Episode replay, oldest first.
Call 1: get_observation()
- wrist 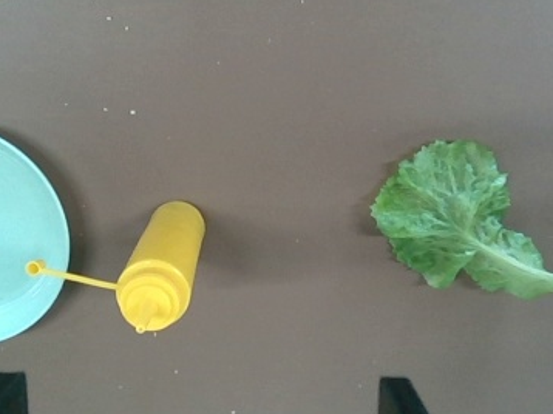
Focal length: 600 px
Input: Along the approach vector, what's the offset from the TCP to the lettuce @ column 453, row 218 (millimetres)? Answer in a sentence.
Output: It's 325 millimetres.
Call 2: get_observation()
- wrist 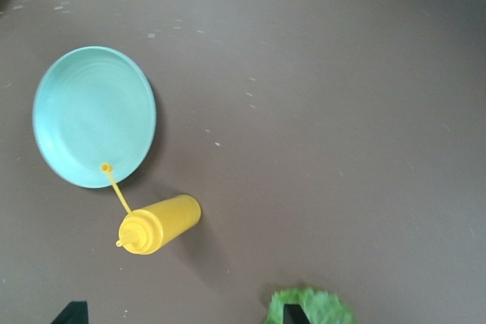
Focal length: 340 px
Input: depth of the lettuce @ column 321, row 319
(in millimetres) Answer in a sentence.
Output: It's roughly 423 millimetres from the lens.
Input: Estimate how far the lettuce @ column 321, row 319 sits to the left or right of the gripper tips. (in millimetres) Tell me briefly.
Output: Around 154 millimetres to the right.
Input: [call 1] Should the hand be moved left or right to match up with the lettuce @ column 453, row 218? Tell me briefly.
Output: Right, judging by the image.
